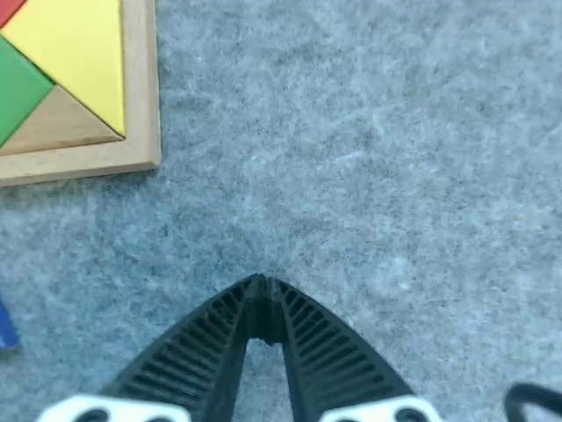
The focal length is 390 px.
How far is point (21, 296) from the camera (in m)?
0.146
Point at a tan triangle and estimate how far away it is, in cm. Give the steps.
Pixel: (53, 127)
Opposite edges: (53, 87), (61, 148)
Apparent size = sqrt((61 - 53)^2 + (148 - 87)^2) = 62 px
Physical size: about 2.4 cm
Depth = focal length * physical size / apparent size = 390 * 2.4 / 62 = 15.1 cm
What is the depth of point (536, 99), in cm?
13.8
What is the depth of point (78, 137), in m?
0.143
